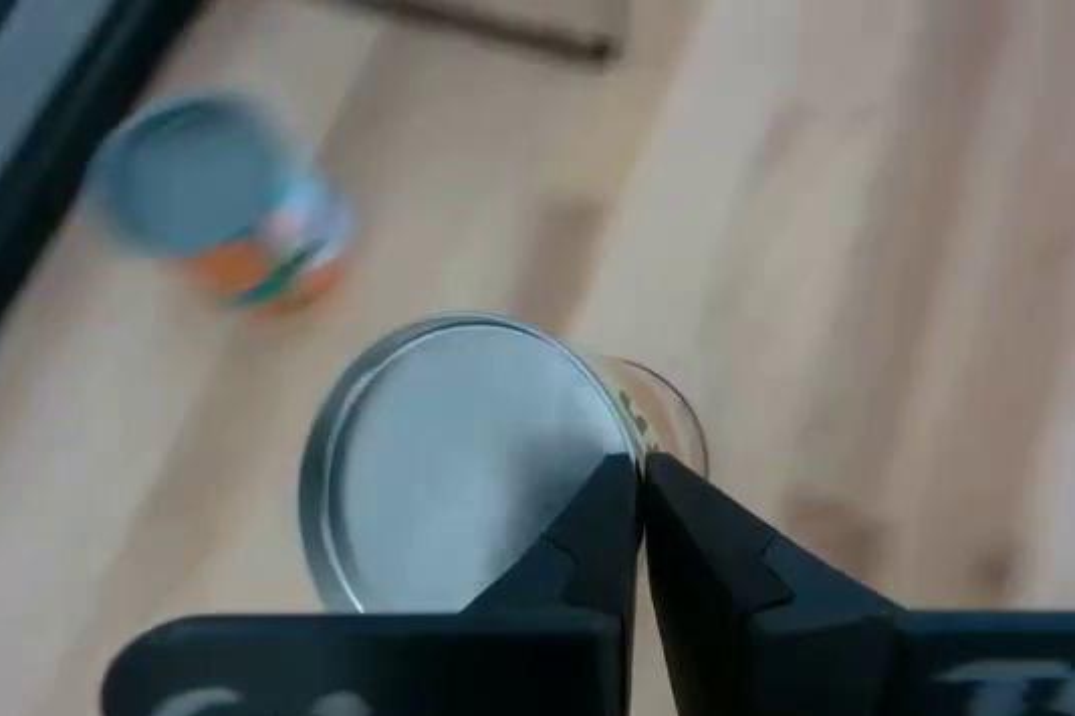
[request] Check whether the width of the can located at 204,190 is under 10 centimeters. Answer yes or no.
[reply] yes
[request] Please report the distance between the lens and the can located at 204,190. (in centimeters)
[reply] 23.7 centimeters
